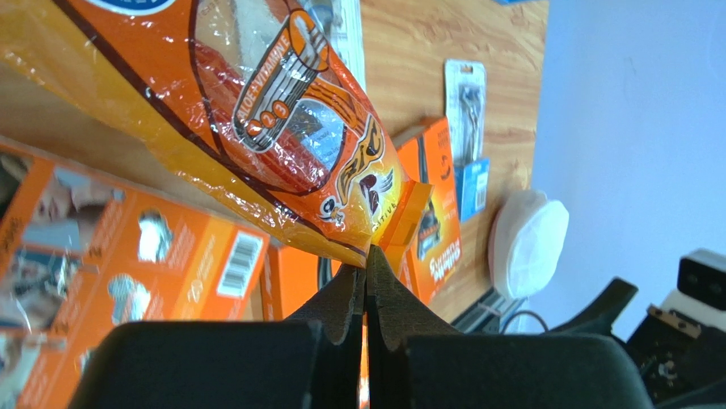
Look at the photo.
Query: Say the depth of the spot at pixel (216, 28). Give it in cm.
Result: 9.2 cm
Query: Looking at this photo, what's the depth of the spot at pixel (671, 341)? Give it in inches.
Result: 12.8 in
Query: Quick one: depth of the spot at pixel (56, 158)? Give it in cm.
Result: 13.9 cm
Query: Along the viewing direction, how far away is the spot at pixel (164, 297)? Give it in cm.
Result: 17.7 cm
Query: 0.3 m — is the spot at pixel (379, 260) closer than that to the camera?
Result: yes
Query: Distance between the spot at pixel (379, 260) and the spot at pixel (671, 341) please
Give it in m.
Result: 0.351 m
